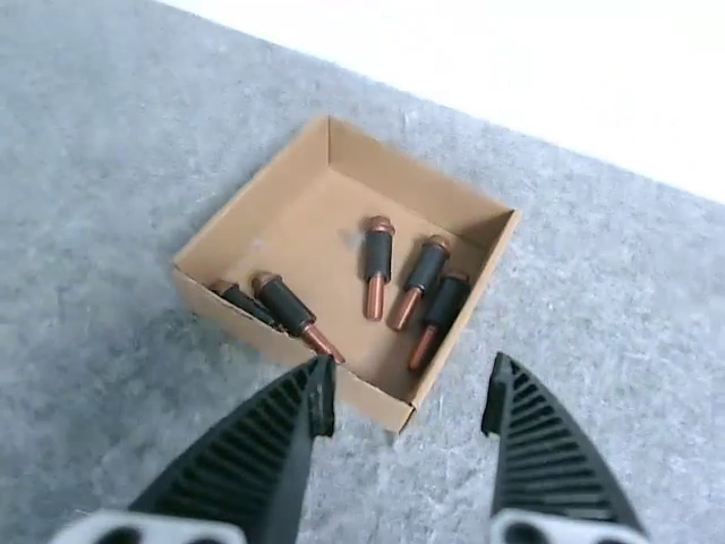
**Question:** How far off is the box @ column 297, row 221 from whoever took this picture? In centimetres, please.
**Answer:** 37.2 centimetres

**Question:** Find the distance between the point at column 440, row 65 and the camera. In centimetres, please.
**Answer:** 42.4 centimetres

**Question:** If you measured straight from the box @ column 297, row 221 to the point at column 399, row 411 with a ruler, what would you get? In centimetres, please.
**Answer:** 16.9 centimetres

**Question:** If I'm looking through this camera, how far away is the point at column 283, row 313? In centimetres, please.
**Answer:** 30.9 centimetres

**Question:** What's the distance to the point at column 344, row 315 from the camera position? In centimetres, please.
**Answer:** 33.3 centimetres

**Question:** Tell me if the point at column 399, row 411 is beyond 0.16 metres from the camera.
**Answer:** yes

